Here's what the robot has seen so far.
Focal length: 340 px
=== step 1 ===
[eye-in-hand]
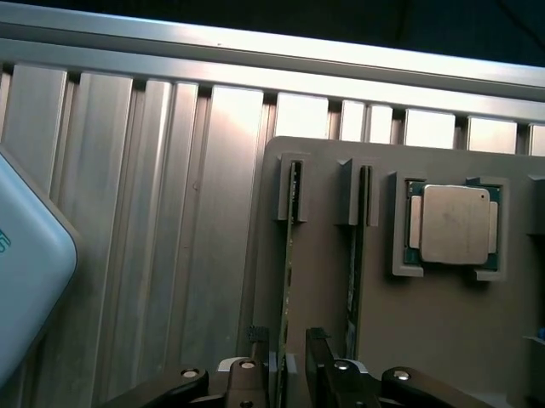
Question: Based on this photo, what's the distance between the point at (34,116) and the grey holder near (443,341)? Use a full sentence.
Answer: In the real scene, the point at (34,116) and the grey holder near (443,341) are separated by 27.2cm, point to point.

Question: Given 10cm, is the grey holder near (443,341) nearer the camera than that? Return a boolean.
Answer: false

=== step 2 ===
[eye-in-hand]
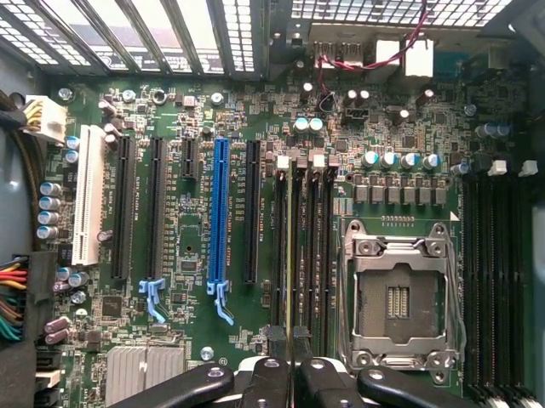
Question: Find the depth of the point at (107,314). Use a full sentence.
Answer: The distance between the lens and the point at (107,314) is 21.2cm.

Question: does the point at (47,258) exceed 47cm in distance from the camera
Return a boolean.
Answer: false

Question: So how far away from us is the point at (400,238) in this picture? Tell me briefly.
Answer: The scene depth at the point at (400,238) is 21.8cm.

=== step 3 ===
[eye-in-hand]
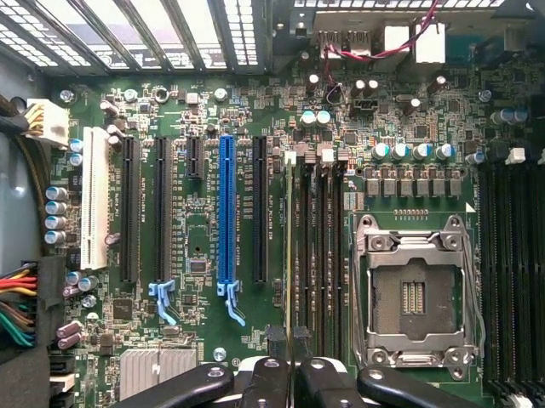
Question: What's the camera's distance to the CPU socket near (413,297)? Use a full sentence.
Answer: In camera coordinates, the CPU socket near (413,297) has a depth of 20.9cm.

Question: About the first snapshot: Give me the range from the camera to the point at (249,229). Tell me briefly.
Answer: The point at (249,229) appears at a camera distance of 19.7cm.

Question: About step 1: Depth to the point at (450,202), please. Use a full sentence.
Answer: Relative to the camera, the point at (450,202) sits at a depth of 18.0cm.

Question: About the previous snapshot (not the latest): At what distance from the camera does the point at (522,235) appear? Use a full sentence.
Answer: Along the camera's viewing axis, the point at (522,235) is 22.2cm out.

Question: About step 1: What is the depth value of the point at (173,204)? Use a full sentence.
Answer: The estimated depth of the point at (173,204) from the camera is 19.7cm.

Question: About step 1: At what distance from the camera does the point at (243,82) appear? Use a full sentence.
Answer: The distance from the camera to the point at (243,82) is 20.2cm.

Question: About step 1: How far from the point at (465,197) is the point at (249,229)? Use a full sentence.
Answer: The Euclidean distance from the point at (249,229) to the point at (465,197) measures 12.1cm.

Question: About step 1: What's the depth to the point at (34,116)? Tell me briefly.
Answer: The scene depth at the point at (34,116) is 19.6cm.

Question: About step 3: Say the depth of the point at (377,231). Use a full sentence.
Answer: The z-distance from the camera to the point at (377,231) is 21.0cm.

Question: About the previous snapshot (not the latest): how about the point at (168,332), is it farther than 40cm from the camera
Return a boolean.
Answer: false

